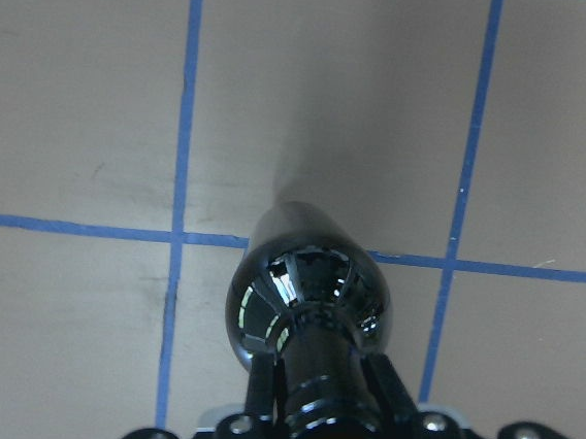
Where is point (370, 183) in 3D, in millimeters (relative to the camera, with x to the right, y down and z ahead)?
(67, -31, 409)

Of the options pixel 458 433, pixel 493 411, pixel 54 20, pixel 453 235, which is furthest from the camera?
pixel 493 411

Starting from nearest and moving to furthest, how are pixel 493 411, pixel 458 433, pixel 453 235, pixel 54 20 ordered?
pixel 458 433
pixel 54 20
pixel 453 235
pixel 493 411

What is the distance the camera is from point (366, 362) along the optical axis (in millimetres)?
156

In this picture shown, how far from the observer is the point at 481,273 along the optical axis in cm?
43.0

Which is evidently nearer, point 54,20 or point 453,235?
point 54,20

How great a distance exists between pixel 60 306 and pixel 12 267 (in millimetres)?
52

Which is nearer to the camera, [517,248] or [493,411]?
[517,248]

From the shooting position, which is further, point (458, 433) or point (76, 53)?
point (76, 53)

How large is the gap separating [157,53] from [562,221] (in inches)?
14.78

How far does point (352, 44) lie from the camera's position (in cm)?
38.6

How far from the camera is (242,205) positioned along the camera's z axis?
1.335 ft

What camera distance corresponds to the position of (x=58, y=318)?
16.45 inches

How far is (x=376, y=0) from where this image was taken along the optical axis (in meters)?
0.380

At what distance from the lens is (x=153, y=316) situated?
0.422 m

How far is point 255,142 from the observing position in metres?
0.397

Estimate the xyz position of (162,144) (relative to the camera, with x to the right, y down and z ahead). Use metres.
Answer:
(-0.108, -0.062, 0.394)

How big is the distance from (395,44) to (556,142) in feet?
0.535

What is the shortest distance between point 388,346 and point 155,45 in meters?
0.329

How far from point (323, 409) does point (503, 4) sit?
15.20 inches

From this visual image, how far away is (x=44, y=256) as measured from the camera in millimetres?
407

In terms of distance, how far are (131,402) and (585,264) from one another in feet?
1.412

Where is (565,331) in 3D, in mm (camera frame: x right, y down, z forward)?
(252, 103, 446)
